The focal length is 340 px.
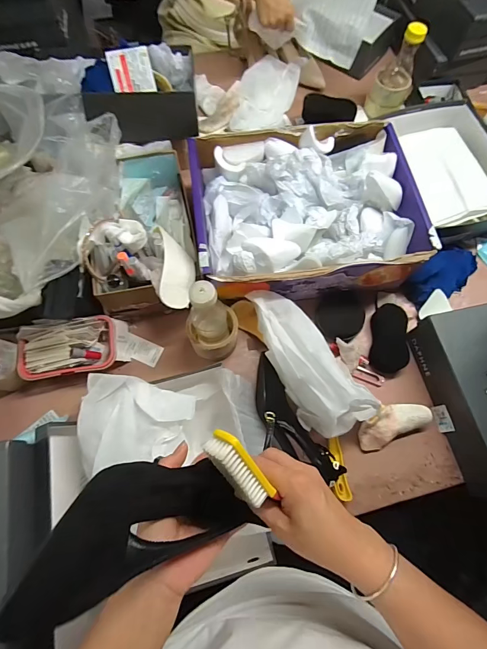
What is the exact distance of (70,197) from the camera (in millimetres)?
537

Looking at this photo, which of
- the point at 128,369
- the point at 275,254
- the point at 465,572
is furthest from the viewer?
the point at 465,572

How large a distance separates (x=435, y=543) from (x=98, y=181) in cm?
137.4

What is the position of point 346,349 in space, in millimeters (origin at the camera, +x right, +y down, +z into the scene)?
(186, 46, 619)

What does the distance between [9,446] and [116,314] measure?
0.28 m

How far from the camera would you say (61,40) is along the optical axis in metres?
0.64

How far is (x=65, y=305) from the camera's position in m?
0.56

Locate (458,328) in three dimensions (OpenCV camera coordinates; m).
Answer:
(0.363, 0.007, 0.579)

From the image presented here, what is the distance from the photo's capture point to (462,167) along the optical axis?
2.456 ft

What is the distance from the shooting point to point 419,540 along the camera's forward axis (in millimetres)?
1095

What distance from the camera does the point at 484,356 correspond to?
22.31 inches

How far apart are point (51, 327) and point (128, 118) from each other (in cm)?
40.8

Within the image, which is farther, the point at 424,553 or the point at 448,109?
the point at 424,553

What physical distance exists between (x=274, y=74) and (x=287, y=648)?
1.06m

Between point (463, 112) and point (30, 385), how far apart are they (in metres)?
1.06

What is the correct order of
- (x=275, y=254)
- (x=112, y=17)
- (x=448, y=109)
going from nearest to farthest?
(x=275, y=254), (x=448, y=109), (x=112, y=17)

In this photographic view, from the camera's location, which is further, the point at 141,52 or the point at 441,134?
the point at 441,134

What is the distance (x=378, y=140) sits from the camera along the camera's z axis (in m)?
0.67

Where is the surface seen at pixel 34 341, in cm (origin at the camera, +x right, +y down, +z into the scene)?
(-37.0, 3.0, 60.4)

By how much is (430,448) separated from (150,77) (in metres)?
0.85

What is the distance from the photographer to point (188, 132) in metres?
0.67

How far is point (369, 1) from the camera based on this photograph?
754 millimetres

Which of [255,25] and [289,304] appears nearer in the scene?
[289,304]
